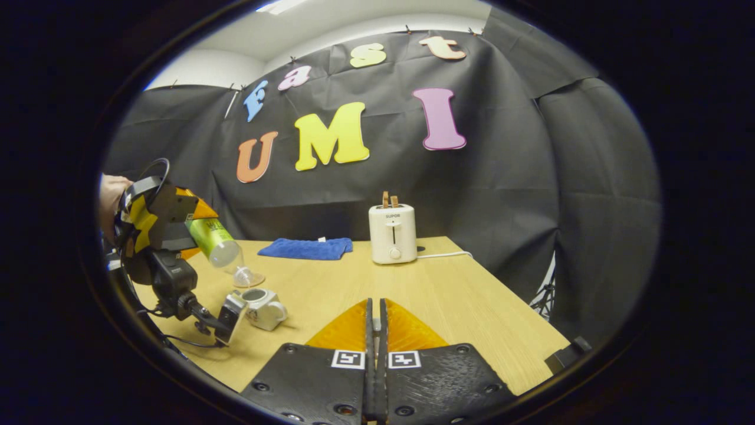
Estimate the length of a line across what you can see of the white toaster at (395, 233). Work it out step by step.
True span ≈ 12.2 cm
Edge pixels: (370, 235), (415, 232)
Span in the image = √((415 - 370)² + (235 - 232)²) = 45 px
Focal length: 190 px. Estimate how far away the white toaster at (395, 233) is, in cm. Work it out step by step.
Depth = focal length · true span / span in the image = 190 · 12.2 / 45 = 51.5 cm
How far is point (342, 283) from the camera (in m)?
0.42
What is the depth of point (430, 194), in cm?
72.5
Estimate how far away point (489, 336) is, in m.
0.18
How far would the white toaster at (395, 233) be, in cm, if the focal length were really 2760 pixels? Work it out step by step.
Depth = focal length · true span / span in the image = 2760 · 12.2 / 45 = 748.3 cm
